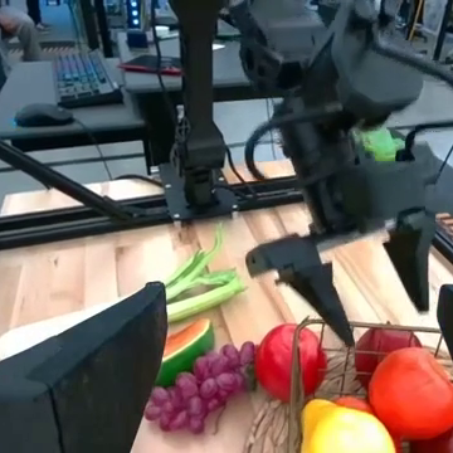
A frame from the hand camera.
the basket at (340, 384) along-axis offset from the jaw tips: 28.4 centimetres
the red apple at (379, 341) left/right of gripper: Right
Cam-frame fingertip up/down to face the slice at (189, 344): Down
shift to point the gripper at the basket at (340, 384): 6.9 centimetres right, then 28.0 centimetres down
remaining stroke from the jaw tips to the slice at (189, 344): 30.0 centimetres
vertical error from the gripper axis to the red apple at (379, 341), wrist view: 21.1 centimetres down
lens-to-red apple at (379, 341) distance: 43.7 centimetres
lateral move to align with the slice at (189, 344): 10.6 centimetres left
